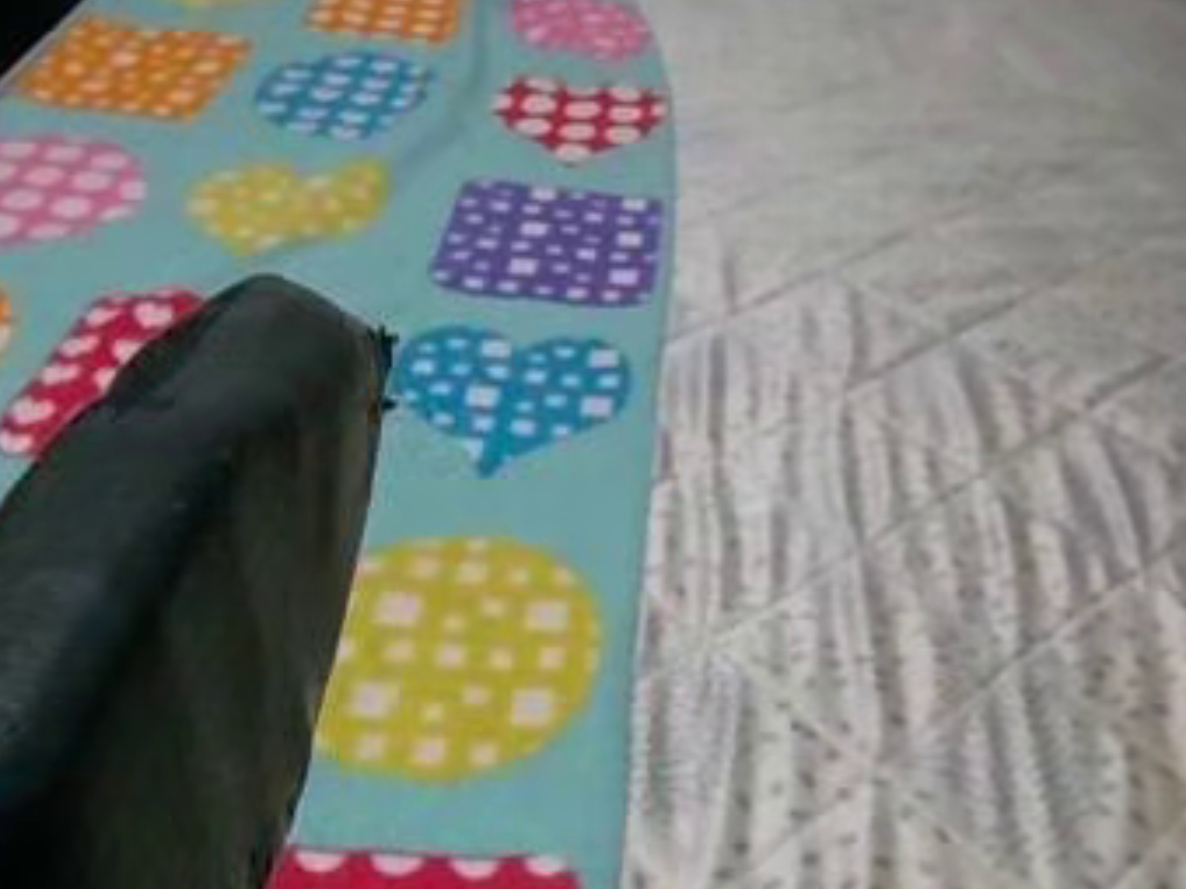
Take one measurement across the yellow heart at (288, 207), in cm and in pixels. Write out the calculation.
True size ≈ 11.3 cm
Endpoints: (190, 211), (382, 205)
Size in the image = √((382 - 190)² + (211 - 205)²) = 192 px
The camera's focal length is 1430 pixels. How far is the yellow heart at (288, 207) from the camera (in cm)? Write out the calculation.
Distance from the camera = focal length × true size / size in the image = 1430 × 11.3 / 192 = 84.2 cm
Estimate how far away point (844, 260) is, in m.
0.89
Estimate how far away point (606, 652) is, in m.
0.60
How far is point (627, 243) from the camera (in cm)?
88.3
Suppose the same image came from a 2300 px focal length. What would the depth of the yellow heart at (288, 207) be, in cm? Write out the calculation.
Distance from the camera = focal length × true size / size in the image = 2300 × 11.3 / 192 = 135.4 cm
